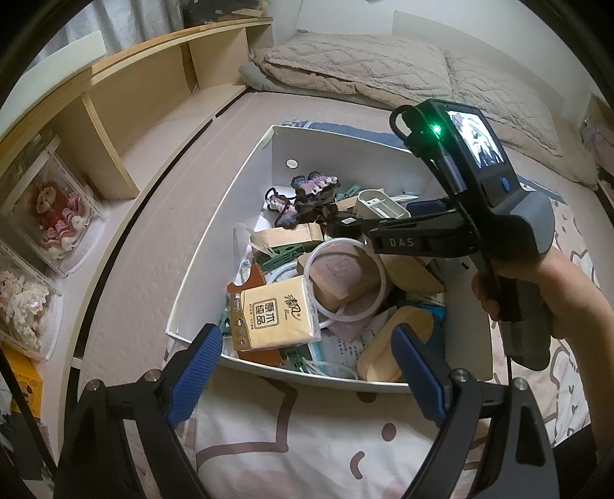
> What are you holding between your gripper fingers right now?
I'm not holding anything; my gripper fingers are open.
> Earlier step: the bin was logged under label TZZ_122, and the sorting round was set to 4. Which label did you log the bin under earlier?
TZZ_122
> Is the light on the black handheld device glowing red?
No, the light on it is glowing green.
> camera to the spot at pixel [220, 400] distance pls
~8.1 inches
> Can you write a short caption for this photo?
A hand holds a black device with a screen over a white bin of assorted items on a bed.
